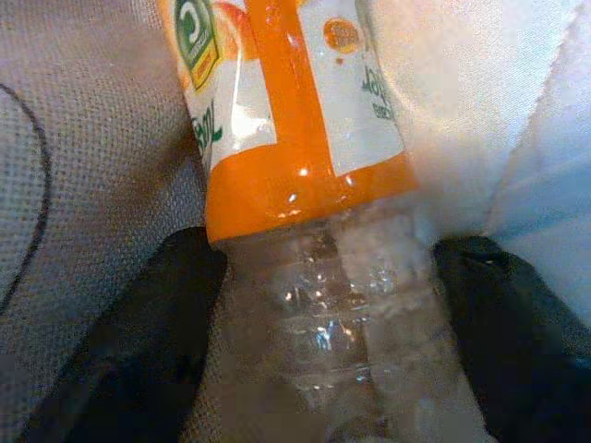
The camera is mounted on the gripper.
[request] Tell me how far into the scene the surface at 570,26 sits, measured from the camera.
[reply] approximately 7.6cm
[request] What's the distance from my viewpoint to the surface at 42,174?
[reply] approximately 6.6cm
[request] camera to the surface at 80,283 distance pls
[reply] approximately 7.3cm
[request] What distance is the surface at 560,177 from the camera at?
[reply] approximately 8.0cm
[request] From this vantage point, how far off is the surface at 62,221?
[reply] approximately 6.9cm
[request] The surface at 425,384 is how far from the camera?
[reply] approximately 7.7cm
